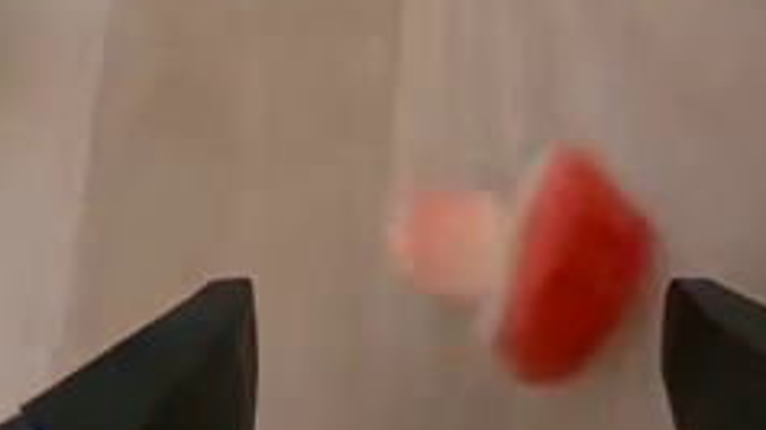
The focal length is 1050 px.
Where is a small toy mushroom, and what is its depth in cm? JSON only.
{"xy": [544, 253], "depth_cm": 12.2}
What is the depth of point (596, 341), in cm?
12.5
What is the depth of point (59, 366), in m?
0.15
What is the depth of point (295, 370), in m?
0.14
